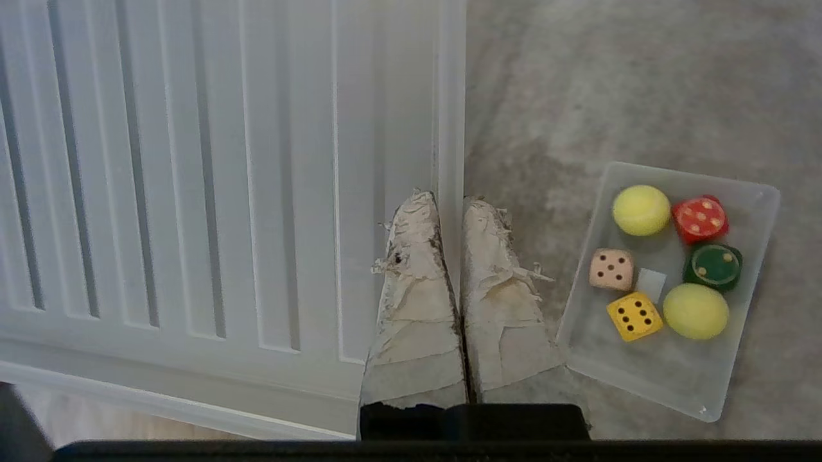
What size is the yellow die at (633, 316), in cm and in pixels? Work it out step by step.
Actual span ≈ 5.2 cm
Opposite edges: (615, 326), (654, 306)
Span in pixels = √((654 − 615)² + (326 − 306)²) = 44 px
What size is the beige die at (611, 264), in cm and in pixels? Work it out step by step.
Actual span ≈ 5.2 cm
Opposite edges: (610, 288), (613, 249)
Span in pixels = √((613 − 610)² + (288 − 249)²) = 39 px
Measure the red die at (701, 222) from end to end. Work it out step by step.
Actual span ≈ 5.6 cm
Opposite edges: (694, 198), (706, 239)
Span in pixels = √((706 − 694)² + (239 − 198)²) = 43 px
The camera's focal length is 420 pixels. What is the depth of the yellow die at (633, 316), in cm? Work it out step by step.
Depth = focal length × actual span / span in pixels = 420 × 5.2 / 44 = 49.6 cm
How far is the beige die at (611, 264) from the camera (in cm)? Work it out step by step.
Depth = focal length × actual span / span in pixels = 420 × 5.2 / 39 = 56.0 cm
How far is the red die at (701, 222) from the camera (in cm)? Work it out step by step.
Depth = focal length × actual span / span in pixels = 420 × 5.6 / 43 = 54.7 cm
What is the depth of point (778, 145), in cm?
53.4
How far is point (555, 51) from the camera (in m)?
0.691
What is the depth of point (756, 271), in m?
0.487
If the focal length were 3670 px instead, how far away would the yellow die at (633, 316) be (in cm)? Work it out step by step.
Depth = focal length × actual span / span in pixels = 3670 × 5.2 / 44 = 433.7 cm
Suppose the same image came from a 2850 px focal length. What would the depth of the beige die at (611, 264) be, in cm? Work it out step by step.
Depth = focal length × actual span / span in pixels = 2850 × 5.2 / 39 = 380.0 cm
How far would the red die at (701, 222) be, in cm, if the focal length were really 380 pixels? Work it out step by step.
Depth = focal length × actual span / span in pixels = 380 × 5.6 / 43 = 49.5 cm
